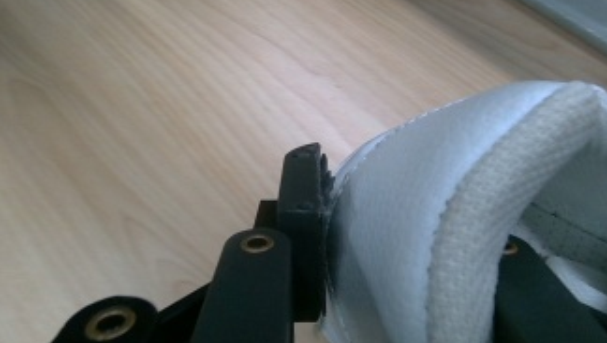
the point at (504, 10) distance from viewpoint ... 21.9 centimetres.
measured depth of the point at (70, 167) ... 23.6 centimetres.
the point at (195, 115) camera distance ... 23.2 centimetres.
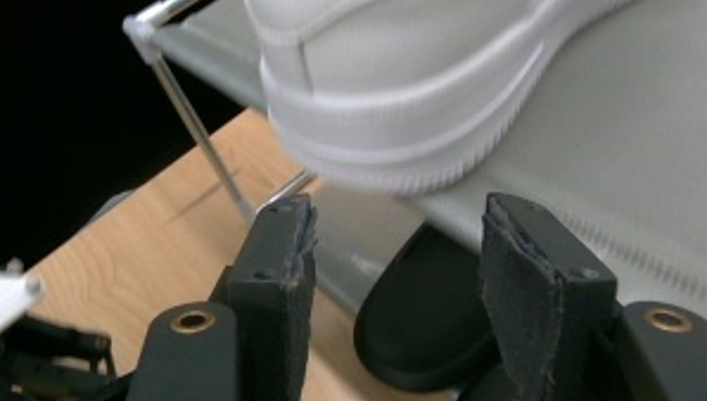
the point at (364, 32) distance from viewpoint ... 13.6 centimetres.
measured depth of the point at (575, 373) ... 7.4 centimetres.
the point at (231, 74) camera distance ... 25.5 centimetres.
